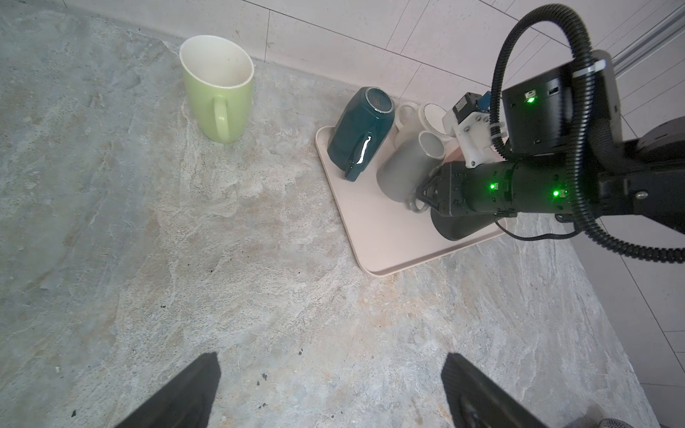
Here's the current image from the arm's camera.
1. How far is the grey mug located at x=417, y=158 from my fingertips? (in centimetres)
32.1 centimetres.
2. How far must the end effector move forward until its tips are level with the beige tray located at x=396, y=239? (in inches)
11.4 inches.
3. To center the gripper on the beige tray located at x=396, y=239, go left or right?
Right.
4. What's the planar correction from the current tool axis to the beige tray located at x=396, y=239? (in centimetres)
10.8 centimetres right, 11.8 centimetres down.
